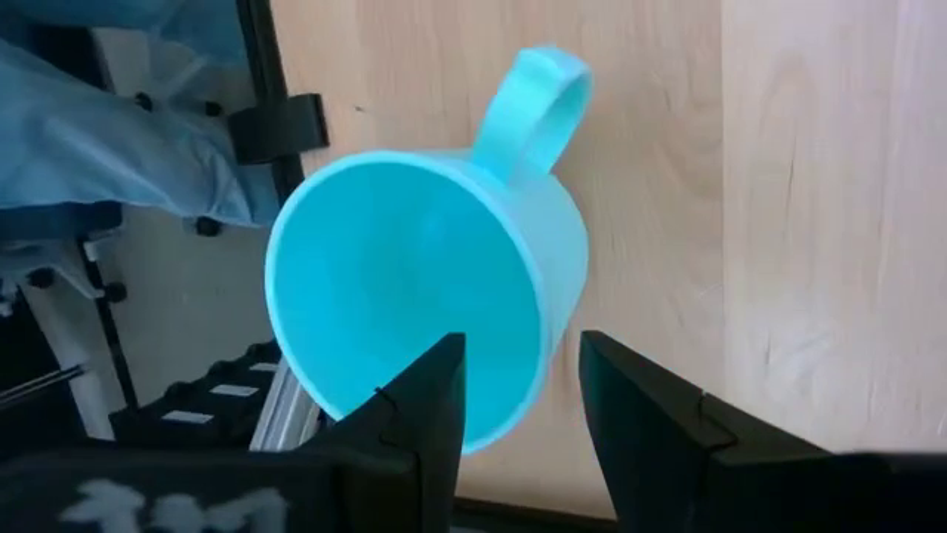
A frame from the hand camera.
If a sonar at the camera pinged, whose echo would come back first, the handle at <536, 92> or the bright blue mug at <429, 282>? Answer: the handle
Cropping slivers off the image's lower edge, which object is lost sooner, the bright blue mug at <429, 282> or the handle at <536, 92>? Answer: the bright blue mug
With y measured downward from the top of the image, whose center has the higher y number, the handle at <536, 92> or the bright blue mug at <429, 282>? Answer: the bright blue mug
